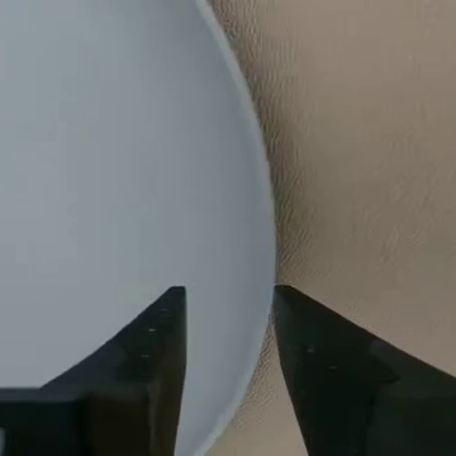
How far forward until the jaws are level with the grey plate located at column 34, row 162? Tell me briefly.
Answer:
Approx. 72 mm.
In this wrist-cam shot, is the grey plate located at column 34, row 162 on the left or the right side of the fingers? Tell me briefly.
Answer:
Confirmed: left.
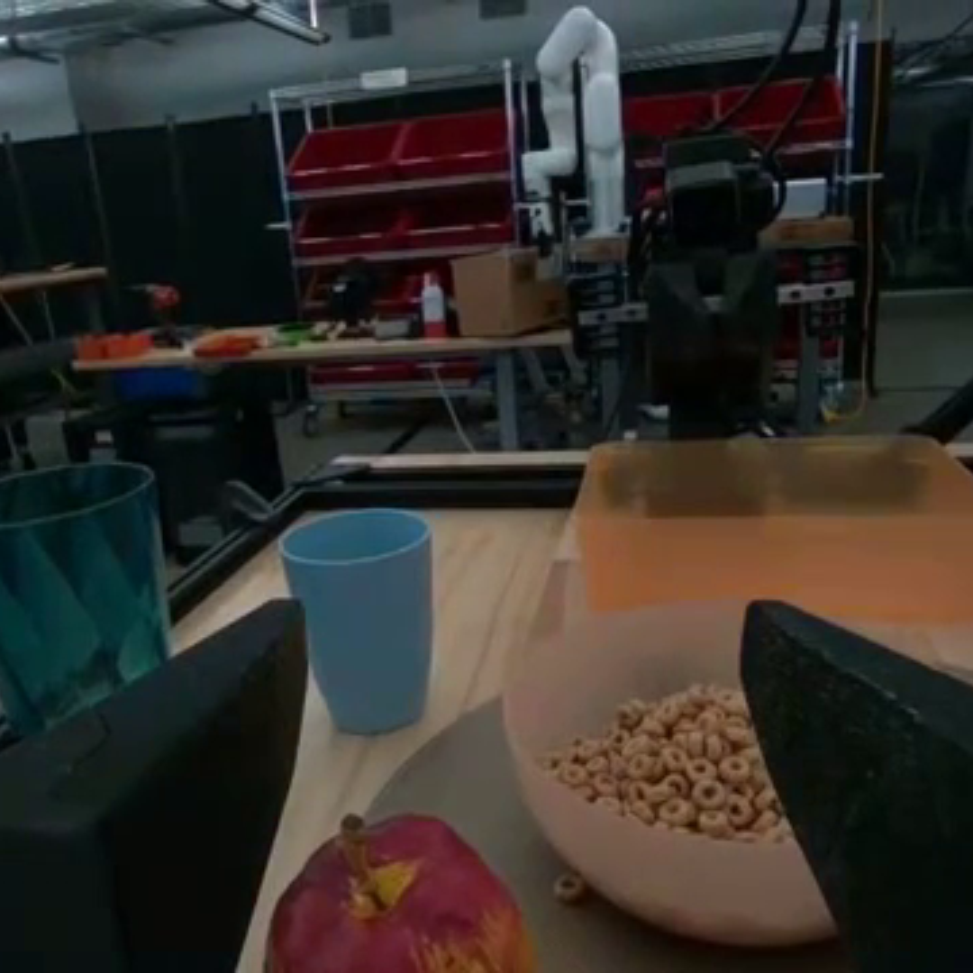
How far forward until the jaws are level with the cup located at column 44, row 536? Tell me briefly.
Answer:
Approx. 215 mm.
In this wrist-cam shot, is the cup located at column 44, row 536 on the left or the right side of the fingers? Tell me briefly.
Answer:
Confirmed: left.
